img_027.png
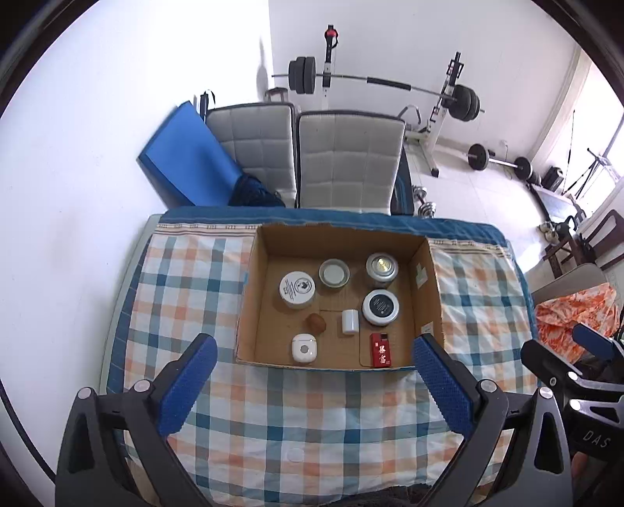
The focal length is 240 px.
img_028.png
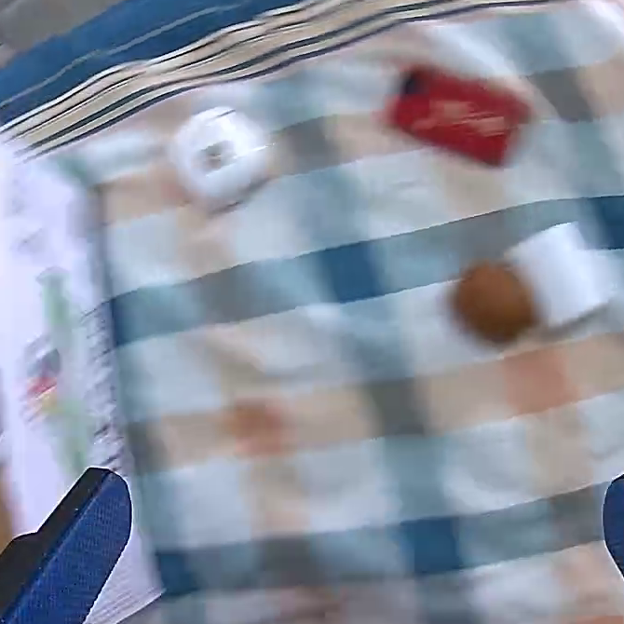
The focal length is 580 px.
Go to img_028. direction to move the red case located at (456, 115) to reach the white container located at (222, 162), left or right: left
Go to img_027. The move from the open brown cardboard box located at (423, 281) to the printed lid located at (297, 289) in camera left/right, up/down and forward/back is 9.8 inches left, 0.6 inches down and 0.3 inches forward.
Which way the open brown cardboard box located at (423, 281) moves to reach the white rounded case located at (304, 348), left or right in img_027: left.
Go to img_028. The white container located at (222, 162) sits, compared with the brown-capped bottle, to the left in the photo.
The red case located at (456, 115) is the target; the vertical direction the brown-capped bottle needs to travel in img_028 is up.
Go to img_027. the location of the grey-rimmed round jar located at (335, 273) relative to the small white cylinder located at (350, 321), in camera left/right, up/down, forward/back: 1.0 inches left, 3.5 inches up and 2.0 inches forward
